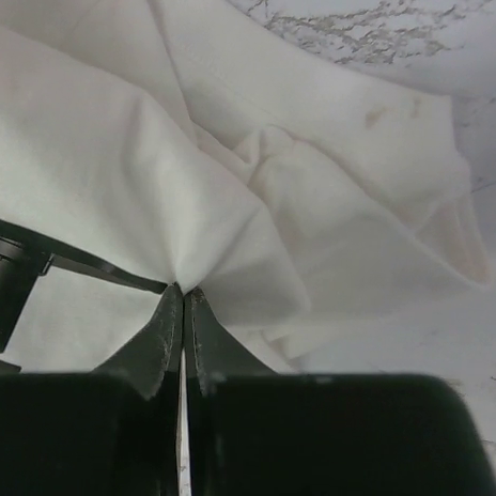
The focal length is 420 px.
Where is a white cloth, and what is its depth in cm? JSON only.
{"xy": [126, 121], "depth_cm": 14.1}
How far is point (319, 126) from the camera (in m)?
0.142
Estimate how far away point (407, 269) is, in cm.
14.9
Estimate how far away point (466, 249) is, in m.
0.146
